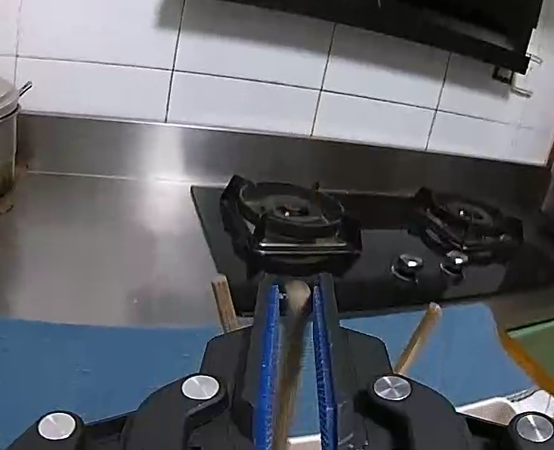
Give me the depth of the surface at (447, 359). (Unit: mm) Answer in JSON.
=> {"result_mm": 522}
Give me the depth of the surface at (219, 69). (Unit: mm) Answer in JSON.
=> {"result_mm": 913}
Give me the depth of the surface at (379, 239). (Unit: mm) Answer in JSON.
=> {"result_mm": 888}
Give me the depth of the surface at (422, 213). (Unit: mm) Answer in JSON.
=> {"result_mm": 994}
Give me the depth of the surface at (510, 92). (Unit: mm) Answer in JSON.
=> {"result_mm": 1160}
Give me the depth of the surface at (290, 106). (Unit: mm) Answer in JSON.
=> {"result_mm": 997}
